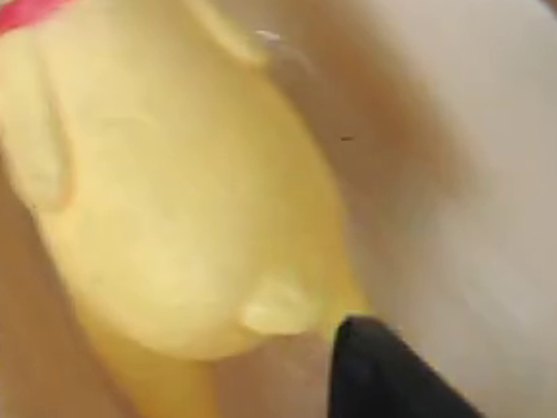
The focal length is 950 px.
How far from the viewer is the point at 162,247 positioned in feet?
0.84

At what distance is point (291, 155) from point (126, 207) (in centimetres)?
4.7

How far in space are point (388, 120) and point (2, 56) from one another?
0.514 ft

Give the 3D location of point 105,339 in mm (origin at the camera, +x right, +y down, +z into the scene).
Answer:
(-52, 40, 287)

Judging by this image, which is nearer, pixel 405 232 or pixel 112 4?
pixel 112 4

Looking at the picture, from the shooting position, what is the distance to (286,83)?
0.39 meters

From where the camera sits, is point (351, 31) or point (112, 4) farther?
point (351, 31)

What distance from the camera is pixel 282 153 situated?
0.843ft

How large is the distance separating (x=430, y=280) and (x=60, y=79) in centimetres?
17.2

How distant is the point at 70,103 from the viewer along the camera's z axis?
25.9cm

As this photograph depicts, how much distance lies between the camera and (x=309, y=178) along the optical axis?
26.3 cm

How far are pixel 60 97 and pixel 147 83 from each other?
0.085 feet

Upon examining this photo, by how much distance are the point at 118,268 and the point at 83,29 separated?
0.07 meters

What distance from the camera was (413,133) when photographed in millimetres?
350

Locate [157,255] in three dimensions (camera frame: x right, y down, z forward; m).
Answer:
(-0.033, 0.013, 0.256)

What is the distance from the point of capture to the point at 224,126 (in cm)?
25.2

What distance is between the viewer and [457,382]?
357 millimetres

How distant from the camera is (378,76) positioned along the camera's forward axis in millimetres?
338

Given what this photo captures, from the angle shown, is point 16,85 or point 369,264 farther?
point 369,264

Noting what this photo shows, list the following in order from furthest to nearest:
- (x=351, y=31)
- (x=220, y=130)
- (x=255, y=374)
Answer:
(x=255, y=374) → (x=351, y=31) → (x=220, y=130)

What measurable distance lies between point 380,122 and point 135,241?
146 millimetres

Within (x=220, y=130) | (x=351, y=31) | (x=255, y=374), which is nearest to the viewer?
(x=220, y=130)

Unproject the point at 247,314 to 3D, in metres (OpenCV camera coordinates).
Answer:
(-0.008, 0.028, 0.255)
